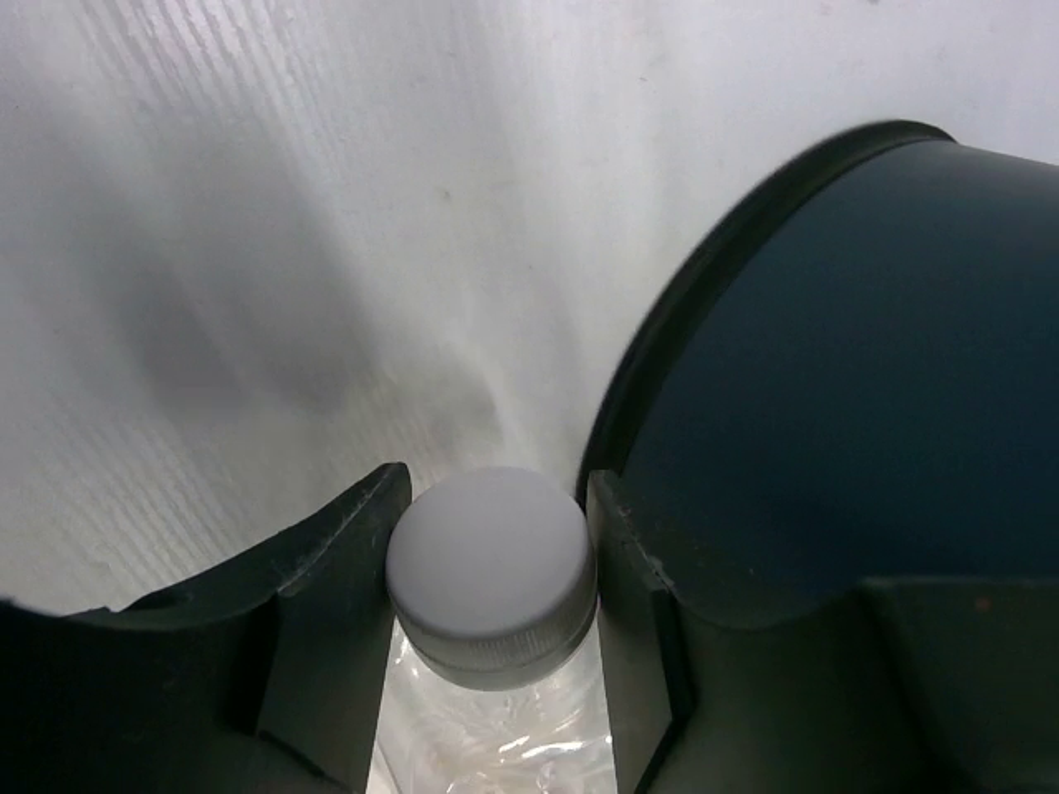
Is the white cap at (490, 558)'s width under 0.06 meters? Yep.
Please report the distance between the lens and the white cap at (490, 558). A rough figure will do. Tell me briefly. In this image, the depth of the white cap at (490, 558) is roughly 12 centimeters.
